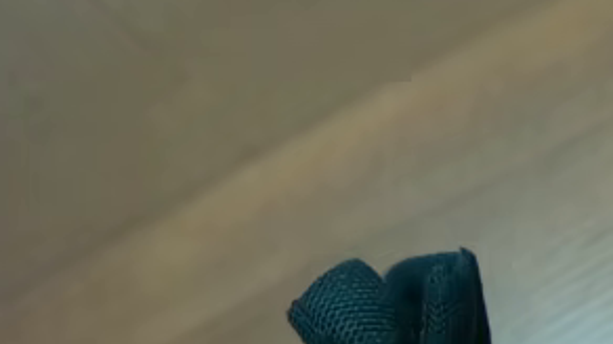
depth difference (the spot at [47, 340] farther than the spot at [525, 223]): 0.200m
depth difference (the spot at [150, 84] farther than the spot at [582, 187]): 0.099m
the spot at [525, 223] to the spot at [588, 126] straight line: 0.106m
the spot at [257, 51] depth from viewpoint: 0.645m
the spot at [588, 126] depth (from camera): 0.573m
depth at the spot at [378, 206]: 0.638m
